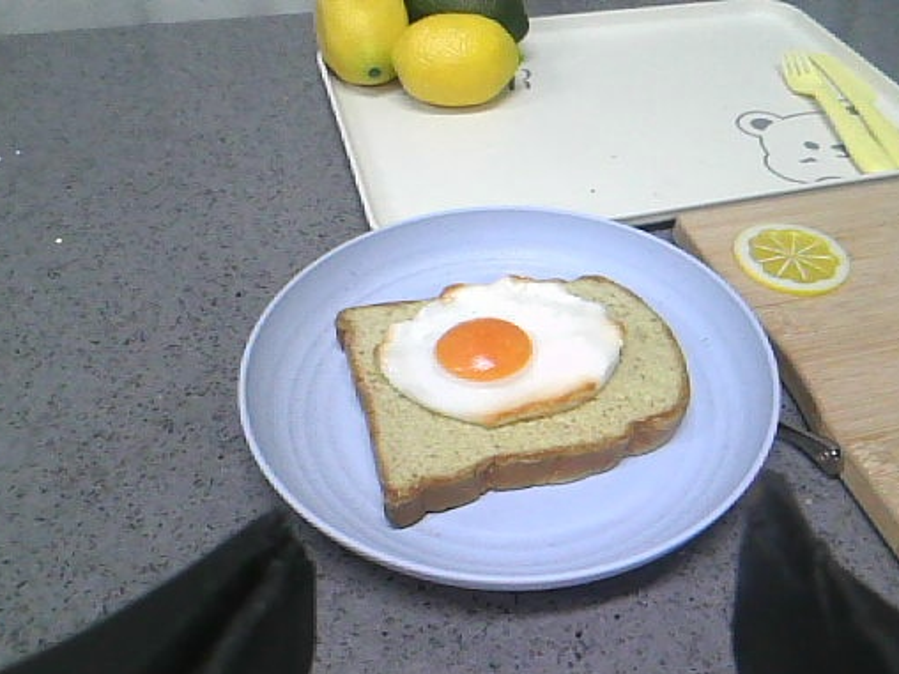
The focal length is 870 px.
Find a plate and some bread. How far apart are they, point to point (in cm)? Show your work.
Plate: at (540, 538), depth ~ 33.1 cm
Bread: at (439, 460), depth ~ 33.2 cm
Offset in the image plane ~ 4.9 cm
Depth offset = 33.2 - 33.1 = 0.1 cm
Total distance = sqrt(offset in the image plane**2 + depth offset**2) = sqrt(4.9**2 + 0.1**2) = 4.9 cm
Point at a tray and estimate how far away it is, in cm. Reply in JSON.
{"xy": [639, 115], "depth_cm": 58.4}
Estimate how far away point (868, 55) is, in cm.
67.9
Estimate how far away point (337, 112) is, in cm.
54.4
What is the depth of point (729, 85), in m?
0.621
